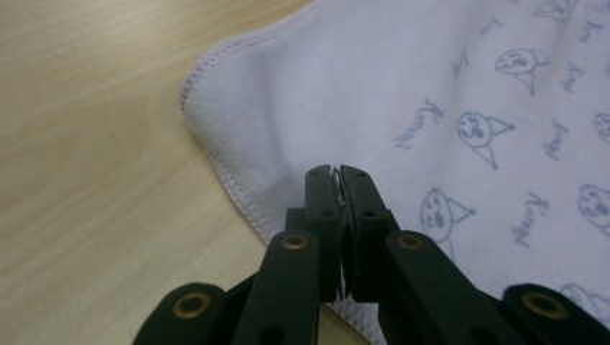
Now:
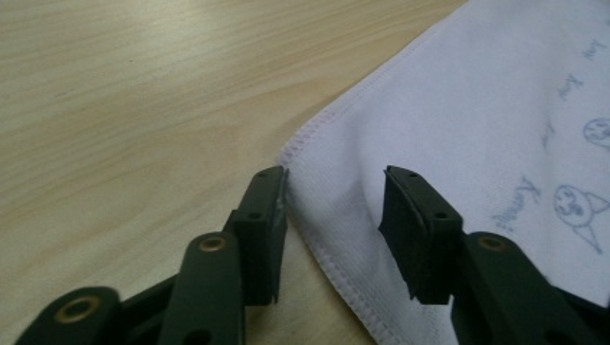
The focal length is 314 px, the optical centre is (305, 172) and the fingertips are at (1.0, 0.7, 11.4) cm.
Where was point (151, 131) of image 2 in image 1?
[53, 108]
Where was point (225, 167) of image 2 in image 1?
[133, 138]
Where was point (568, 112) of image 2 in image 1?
[486, 49]
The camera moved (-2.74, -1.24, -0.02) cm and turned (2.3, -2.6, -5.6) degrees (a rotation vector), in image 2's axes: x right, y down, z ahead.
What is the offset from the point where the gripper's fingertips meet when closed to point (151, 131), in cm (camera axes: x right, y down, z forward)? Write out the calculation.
Match in image 1: (53, 108)
Lens distortion: small
Corrected for the turn = (53, 108) rotated by (-2.3, 2.6, 5.6) degrees = (84, 100)
Parallax in x = 84 - 151 = -67 px
Pixels from centre = 84 - 305 = -221 px
Depth = (focal length * move right - pixels from centre * move ahead) / parallax = (314 * (-2.74) - (-221) * (-0.02)) / (-67) = (-860.36 - 4.42) / (-67) = -864.78 / (-67) = 12.9 cm
Right of the camera = (x - centre x) * depth / focal length = (151 - 305) * 12.9 / 314 = -6.3 cm
Down from the camera = (y - centre y) * depth / focal length = (131 - 172) * 12.9 / 314 = -1.7 cm
From the fingertips = (right, down, depth) - fingertips = (-6.3, -1.7, 12.9) - (1.0, 0.7, 11.4) = (-7.3, -2.4, 1.5) cm
Would the fingertips close on that exact spot? no
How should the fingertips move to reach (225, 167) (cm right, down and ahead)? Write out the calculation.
Match in image 1: (133, 138)
Lens distortion: small
Corrected for the turn = (133, 138) rotated by (-2.3, 2.6, 5.6) degrees = (155, 136)
Parallax in x = 155 - 225 = -70 px
Pixels from centre = 155 - 305 = -150 px
Depth = (focal length * move right - pixels from centre * move ahead) / parallax = (314 * (-2.74) - (-150) * (-0.02)) / (-70) = (-860.36 - 3) / (-70) = -863.36 / (-70) = 12.3 cm
Right of the camera = (x - centre x) * depth / focal length = (225 - 305) * 12.3 / 314 = -3.1 cm
Down from the camera = (y - centre y) * depth / focal length = (167 - 172) * 12.3 / 314 = -0.2 cm
From the fingertips = (right, down, depth) - fingertips = (-3.1, -0.2, 12.3) - (1.0, 0.7, 11.4) = (-4.1, -0.9, 0.9) cm
Would the fingertips close on that exact spot? maybe
